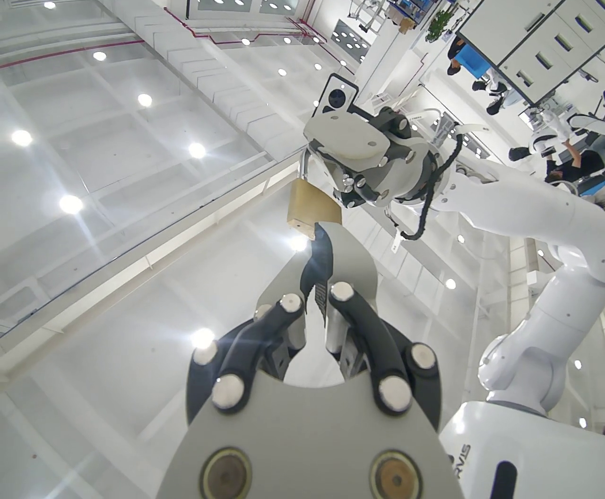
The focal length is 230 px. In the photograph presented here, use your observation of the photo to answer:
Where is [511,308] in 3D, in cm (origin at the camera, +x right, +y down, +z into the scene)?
(405.2, 131.4, 410.7)

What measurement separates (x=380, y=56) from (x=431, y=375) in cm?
519.3

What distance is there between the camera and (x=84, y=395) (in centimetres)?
172.1

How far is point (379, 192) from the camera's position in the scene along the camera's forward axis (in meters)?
0.197

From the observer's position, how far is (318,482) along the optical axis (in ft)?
0.141

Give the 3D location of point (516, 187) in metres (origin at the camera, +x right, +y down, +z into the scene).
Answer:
(0.246, -0.061, 0.244)

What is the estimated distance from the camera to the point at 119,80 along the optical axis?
2.706 metres

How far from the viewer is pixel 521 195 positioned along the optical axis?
246mm

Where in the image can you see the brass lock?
(312, 206)

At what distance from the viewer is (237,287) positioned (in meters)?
2.536

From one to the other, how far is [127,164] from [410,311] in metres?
4.092

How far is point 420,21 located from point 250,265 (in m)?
4.554

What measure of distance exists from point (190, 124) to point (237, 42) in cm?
226.7

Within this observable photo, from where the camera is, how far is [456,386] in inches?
123.78

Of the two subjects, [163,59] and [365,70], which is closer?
[163,59]

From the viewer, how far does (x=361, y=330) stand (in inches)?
2.91

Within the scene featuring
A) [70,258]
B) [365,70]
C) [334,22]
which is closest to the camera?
[70,258]

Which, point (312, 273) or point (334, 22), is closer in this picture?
point (312, 273)
